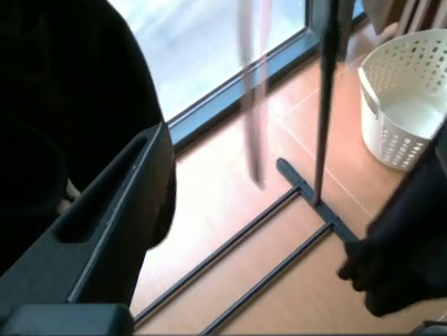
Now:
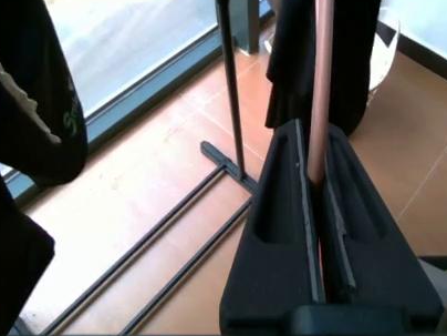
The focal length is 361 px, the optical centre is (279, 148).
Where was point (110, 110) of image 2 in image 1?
[191, 115]
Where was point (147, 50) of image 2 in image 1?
[232, 56]
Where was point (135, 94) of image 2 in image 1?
[216, 100]
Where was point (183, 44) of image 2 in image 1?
[267, 48]
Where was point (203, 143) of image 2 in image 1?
[279, 160]
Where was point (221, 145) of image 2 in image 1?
[298, 165]
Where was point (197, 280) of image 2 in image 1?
[262, 304]
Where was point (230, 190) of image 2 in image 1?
[303, 214]
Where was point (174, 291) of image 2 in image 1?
[239, 312]
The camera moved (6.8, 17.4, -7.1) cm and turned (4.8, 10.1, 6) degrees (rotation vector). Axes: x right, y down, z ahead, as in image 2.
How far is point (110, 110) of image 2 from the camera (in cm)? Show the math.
Match in image 1: (191, 115)
Lens distortion: small
With the camera's turn undone = (191, 115) rotated by (-4.8, -10.1, -6) degrees = (119, 158)
Disparity in y = 158 - 110 = 48 px
Pixels from centre = 158 - 148 = 10 px
Depth = (focal length * move down - pixels from centre * move ahead) / disparity = (361 * 17.4 - 10 * (-7.1)) / 48 = (6281.4 - (-71)) / 48 = 6352.4 / 48 = 132.3 cm
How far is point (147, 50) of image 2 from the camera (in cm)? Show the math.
Match in image 1: (232, 56)
Lens distortion: small
With the camera's turn undone = (232, 56) rotated by (-4.8, -10.1, -6) degrees = (158, 93)
Disparity in y = 93 - 50 = 43 px
Pixels from centre = 93 - 148 = -55 px
Depth = (focal length * move down - pixels from centre * move ahead) / disparity = (361 * 17.4 - (-55) * (-7.1)) / 43 = (6281.4 - 390.5) / 43 = 5890.9 / 43 = 137.0 cm
